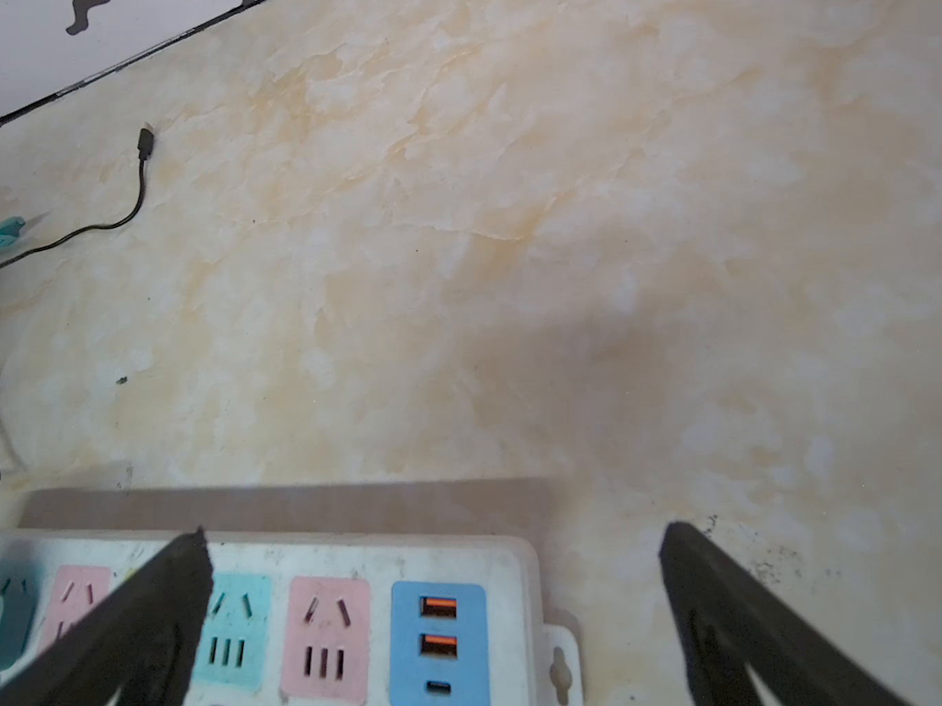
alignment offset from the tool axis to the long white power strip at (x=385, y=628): 1 in to the left, 3 in down
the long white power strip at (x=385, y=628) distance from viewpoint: 6 in
